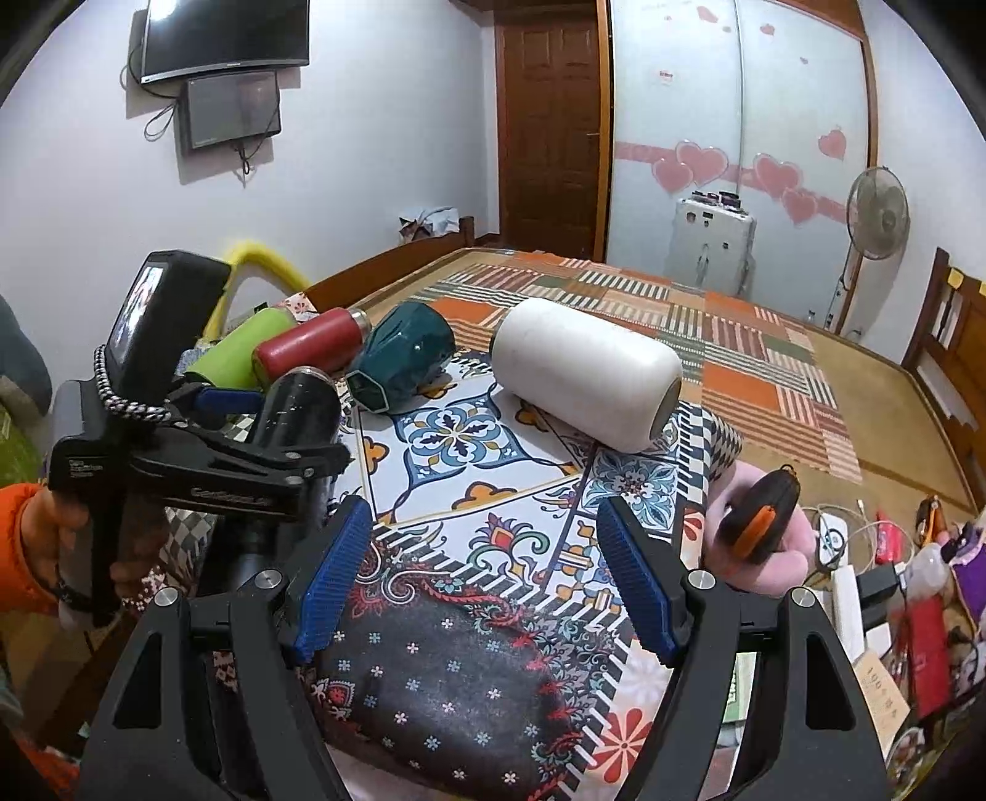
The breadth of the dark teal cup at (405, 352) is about 6.2 cm.
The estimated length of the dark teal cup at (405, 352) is 10.4 cm.
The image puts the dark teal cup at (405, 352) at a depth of 29.9 cm.
